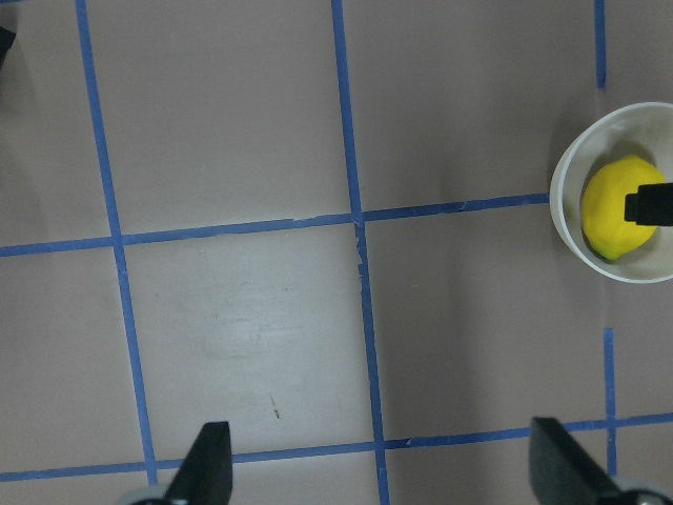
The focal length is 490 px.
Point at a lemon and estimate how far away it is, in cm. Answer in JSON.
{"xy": [613, 237], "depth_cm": 42.8}
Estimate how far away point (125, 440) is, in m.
0.507
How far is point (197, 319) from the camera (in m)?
0.491
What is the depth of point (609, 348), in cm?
49.3
